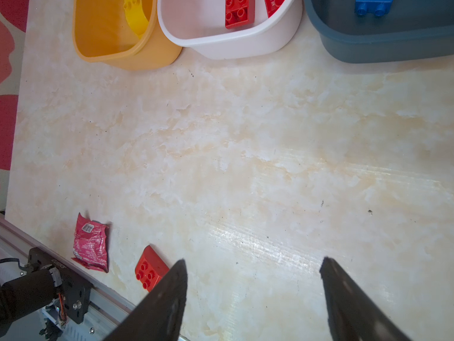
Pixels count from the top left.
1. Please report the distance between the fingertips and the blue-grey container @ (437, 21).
0.251 metres
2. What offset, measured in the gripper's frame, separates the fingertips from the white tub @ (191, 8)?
left 0.080 metres, then up 0.133 metres, then forward 0.258 metres
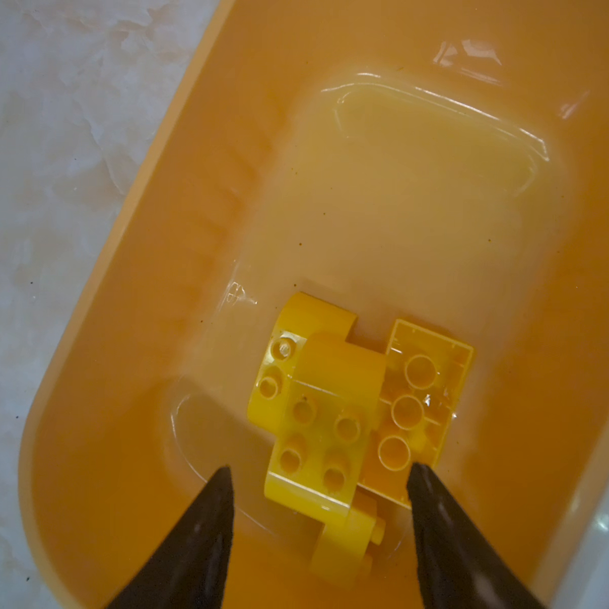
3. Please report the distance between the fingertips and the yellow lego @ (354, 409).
0.031 metres
